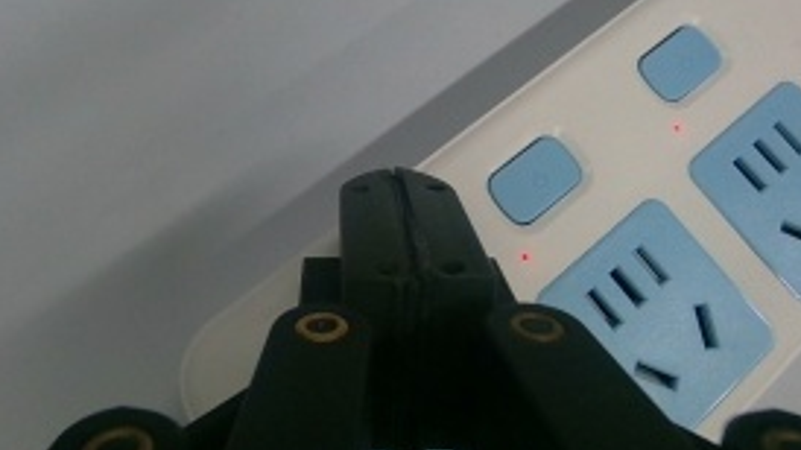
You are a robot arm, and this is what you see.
Input: What's the actual width across the small blue switch at 679,62?
Output: That'd be about 11 millimetres.
